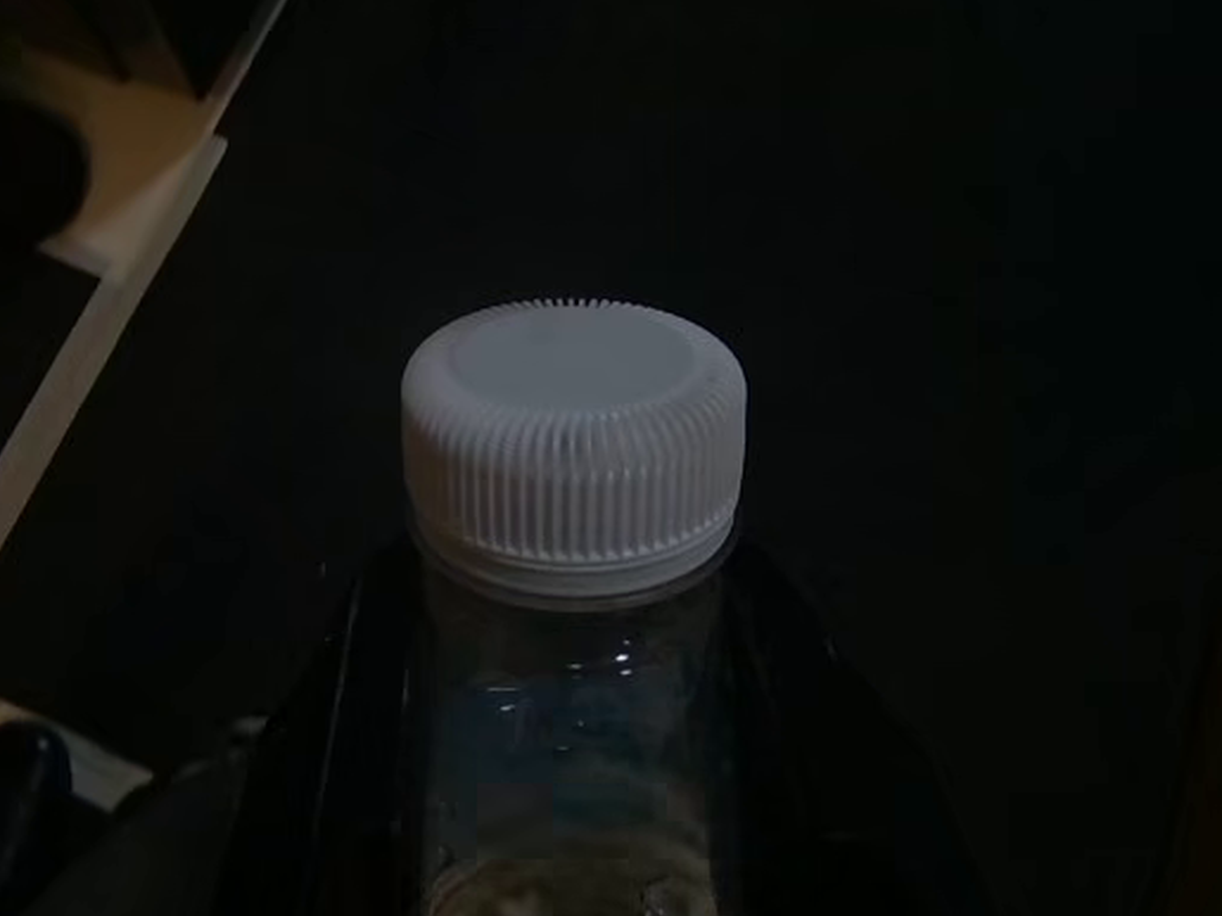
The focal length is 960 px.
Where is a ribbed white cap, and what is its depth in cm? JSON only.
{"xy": [573, 442], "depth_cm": 6.7}
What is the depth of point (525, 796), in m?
0.08
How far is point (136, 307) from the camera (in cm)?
56.3
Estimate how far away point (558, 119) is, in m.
0.59
